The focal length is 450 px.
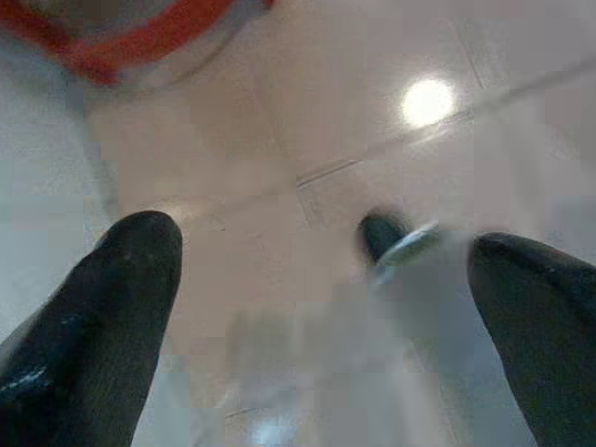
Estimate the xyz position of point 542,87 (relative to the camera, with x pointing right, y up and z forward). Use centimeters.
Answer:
(32.6, 18.2, 59.4)

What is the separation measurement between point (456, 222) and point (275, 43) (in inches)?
14.44

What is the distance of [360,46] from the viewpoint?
635 mm

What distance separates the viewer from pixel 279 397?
698 millimetres

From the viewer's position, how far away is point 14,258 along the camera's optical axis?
46.9cm

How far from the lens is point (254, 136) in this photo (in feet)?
2.220

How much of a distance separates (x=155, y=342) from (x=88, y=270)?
0.076 feet

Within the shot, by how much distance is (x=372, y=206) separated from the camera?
64.9cm

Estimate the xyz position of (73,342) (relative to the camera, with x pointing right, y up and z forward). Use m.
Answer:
(-0.030, -0.016, 0.061)

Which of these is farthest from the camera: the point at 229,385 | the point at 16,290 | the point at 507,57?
the point at 229,385

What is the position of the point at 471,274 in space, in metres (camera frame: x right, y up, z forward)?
(0.040, -0.012, 0.104)

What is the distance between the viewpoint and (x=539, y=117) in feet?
1.958

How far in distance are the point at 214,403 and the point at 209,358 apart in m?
0.072

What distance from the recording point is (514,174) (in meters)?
0.609

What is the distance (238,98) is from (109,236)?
62.4 cm

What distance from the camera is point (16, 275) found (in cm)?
46.3

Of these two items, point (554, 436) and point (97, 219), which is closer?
point (554, 436)

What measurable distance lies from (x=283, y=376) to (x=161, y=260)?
64.6 cm

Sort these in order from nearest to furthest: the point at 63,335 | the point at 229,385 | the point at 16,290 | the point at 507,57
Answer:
1. the point at 63,335
2. the point at 16,290
3. the point at 507,57
4. the point at 229,385

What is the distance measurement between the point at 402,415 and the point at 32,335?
686 millimetres

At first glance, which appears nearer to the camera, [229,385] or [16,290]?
[16,290]

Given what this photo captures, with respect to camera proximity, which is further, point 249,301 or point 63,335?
point 249,301

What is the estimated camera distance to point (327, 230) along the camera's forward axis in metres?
0.663
